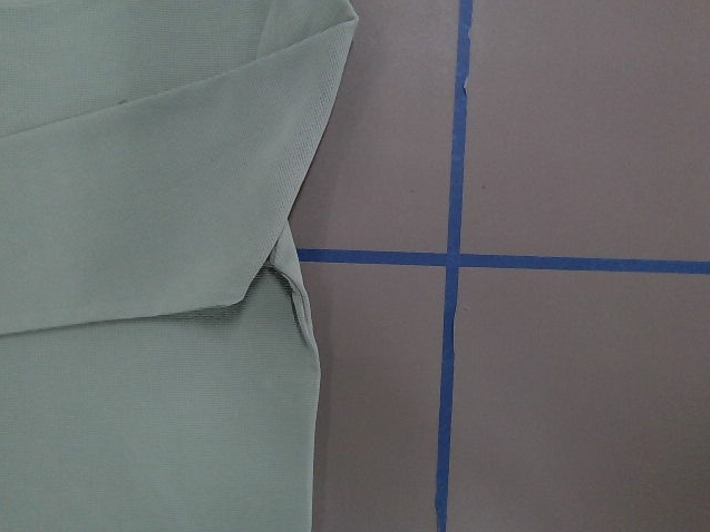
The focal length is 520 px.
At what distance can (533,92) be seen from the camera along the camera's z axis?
396 mm

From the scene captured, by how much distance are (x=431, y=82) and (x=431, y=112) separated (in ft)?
0.075

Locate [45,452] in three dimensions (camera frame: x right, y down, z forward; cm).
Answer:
(-23.8, 14.3, 39.5)

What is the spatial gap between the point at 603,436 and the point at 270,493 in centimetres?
26.4

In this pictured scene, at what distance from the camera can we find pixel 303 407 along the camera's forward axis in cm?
39.6

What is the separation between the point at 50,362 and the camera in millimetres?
394

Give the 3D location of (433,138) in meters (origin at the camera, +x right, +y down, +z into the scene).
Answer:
(0.060, -0.098, 0.396)

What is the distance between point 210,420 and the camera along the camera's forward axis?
15.63 inches

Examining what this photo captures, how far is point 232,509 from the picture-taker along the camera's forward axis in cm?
39.9

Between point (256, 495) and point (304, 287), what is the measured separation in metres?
0.165

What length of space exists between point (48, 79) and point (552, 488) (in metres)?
0.500

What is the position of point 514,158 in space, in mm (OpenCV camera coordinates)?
(123, -83, 397)

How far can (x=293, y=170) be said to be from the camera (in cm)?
38.2

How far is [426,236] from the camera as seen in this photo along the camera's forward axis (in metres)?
0.398

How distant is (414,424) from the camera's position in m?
0.402

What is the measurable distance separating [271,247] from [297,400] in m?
0.119

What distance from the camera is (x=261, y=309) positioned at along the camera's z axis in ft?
1.303

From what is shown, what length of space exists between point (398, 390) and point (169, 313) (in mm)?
184
